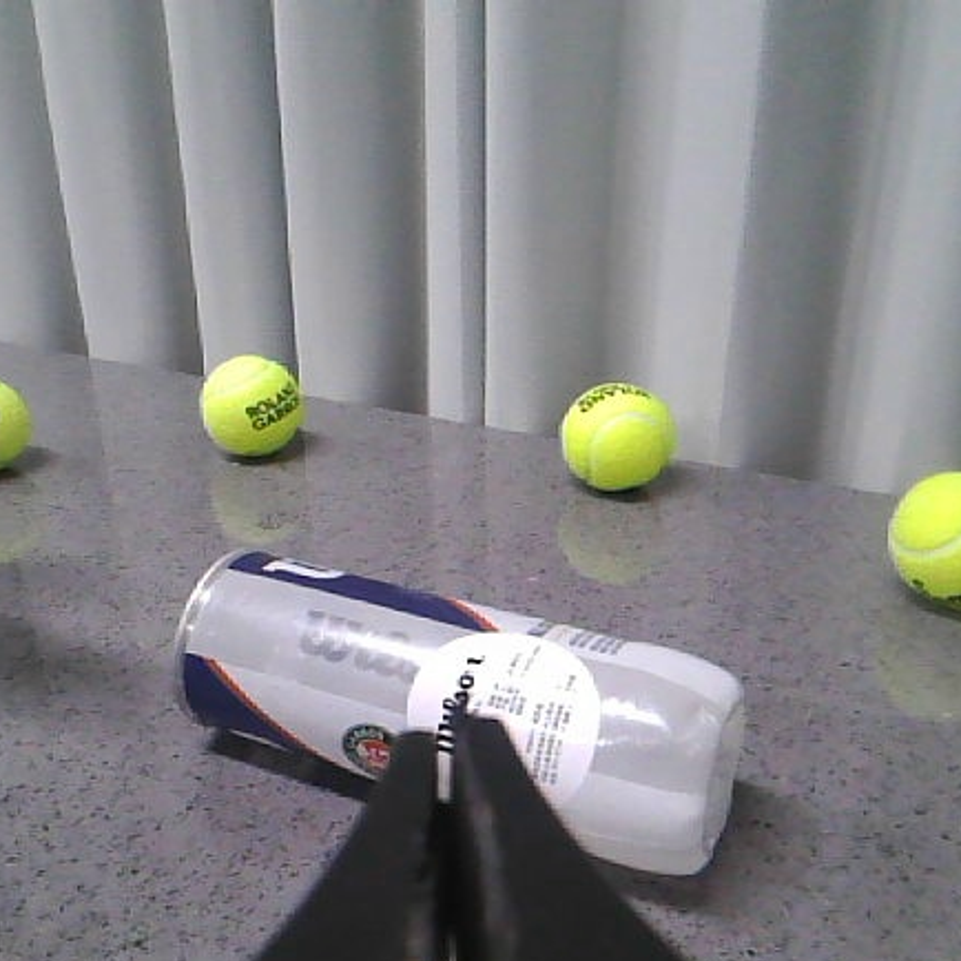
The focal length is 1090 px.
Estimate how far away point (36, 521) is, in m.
0.664
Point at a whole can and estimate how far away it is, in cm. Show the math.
Position in the image: (322, 663)
Opposite edges: (180, 623), (734, 781)
Size in the image = sqrt((734 - 180)^2 + (781 - 623)^2) = 576 px
Actual size ≈ 21.5 cm
Distance = focal length * actual size / size in the image = 1090 * 21.5 / 576 = 40.7 cm
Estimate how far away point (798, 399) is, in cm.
71.3
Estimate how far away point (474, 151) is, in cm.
72.1
